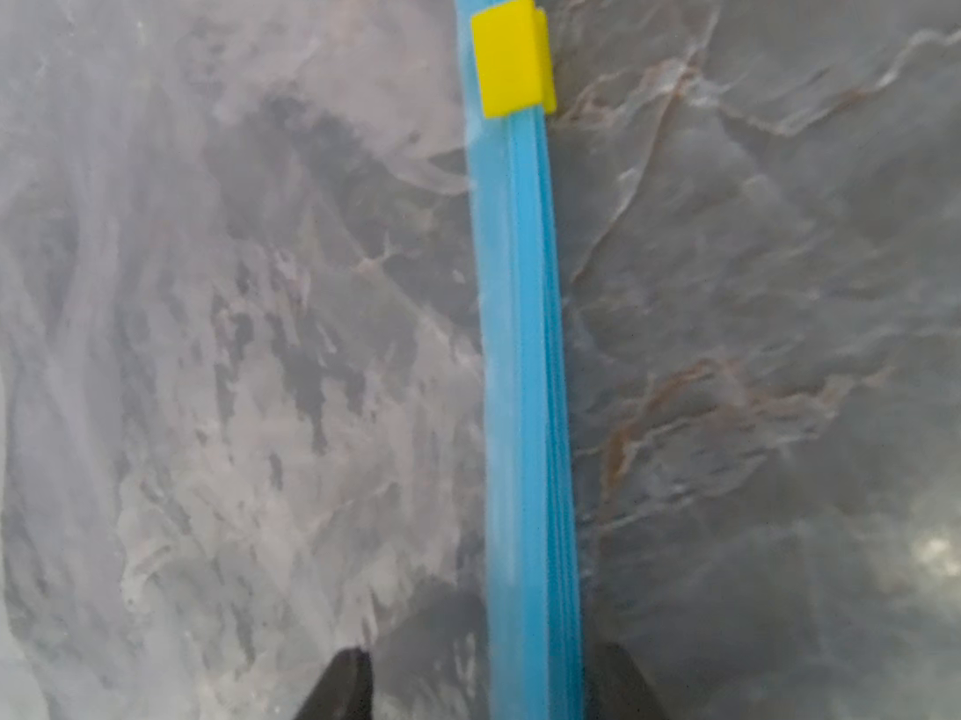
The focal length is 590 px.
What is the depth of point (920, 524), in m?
0.079
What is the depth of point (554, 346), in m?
0.091
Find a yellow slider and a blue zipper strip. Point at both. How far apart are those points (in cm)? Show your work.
Yellow slider: at (512, 56), depth ≈ 8.6 cm
Blue zipper strip: at (520, 373), depth ≈ 9.2 cm
Offset in the image plane ≈ 4.3 cm
Depth offset = 9.2 - 8.6 = 0.6 cm
Distance = √(offset in the image plane² + depth offset²) = √(4.3² + 0.6²) = 4.3 cm
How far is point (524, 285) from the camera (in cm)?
9.1
